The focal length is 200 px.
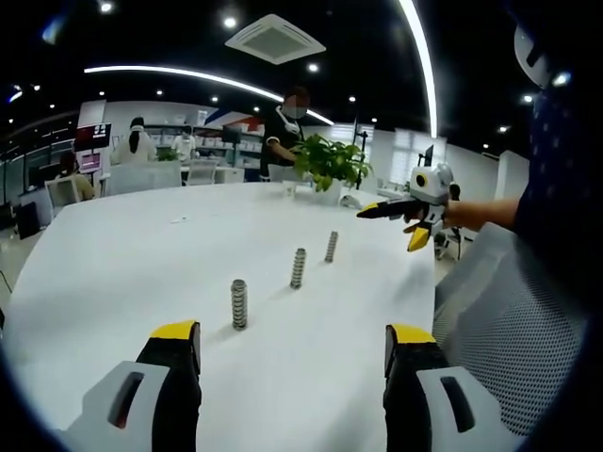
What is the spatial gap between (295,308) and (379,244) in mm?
350

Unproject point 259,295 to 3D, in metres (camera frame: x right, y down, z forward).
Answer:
(-0.050, 0.082, 0.252)

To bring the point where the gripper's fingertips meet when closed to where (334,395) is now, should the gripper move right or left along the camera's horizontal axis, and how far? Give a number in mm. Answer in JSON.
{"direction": "right", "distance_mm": 28}

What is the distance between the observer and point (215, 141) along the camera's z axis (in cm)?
396.0

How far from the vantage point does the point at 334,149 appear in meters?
0.84

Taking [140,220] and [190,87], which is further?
[190,87]

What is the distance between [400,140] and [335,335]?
17.716 ft

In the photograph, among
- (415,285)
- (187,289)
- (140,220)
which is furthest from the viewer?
(140,220)

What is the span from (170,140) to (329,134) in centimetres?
428.6

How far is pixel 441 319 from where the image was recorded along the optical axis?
0.787ft

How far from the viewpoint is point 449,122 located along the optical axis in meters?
2.92

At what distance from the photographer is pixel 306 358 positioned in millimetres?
167

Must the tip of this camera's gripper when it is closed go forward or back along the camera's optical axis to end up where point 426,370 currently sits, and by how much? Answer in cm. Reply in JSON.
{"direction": "back", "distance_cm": 5.9}

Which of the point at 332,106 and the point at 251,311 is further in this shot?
the point at 332,106

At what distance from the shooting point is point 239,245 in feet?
1.27

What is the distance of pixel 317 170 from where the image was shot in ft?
2.80

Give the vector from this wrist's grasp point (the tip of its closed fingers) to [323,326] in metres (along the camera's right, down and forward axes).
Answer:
(0.027, 0.050, 0.097)

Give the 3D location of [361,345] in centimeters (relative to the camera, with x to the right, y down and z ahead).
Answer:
(7.0, 12.3, 18.7)

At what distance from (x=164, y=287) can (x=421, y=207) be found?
45.6cm

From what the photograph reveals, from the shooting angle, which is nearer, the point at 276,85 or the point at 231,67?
the point at 231,67

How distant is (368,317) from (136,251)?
405 millimetres

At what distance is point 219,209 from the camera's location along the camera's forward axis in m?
0.62

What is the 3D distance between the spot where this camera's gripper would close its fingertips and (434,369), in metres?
0.08

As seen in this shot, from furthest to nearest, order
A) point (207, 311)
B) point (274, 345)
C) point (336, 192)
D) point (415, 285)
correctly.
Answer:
point (336, 192) > point (415, 285) > point (207, 311) > point (274, 345)

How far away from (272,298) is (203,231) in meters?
0.27

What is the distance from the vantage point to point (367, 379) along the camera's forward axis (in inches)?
5.62

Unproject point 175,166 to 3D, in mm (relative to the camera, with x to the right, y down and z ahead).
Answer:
(-777, -427, 1050)
